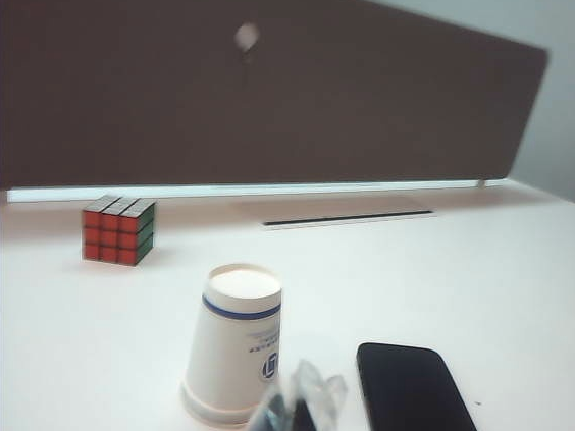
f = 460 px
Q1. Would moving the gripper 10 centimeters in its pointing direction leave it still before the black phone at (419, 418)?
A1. yes

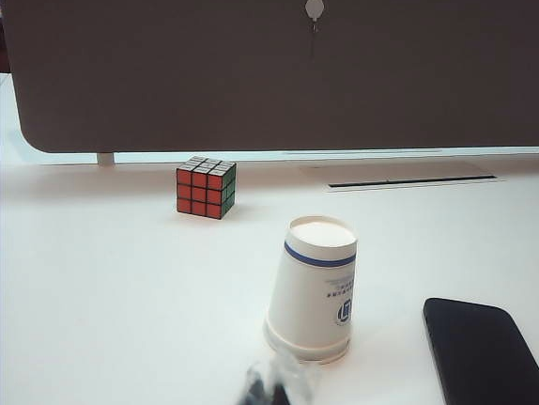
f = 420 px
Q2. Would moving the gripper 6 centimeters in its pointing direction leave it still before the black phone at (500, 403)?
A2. yes

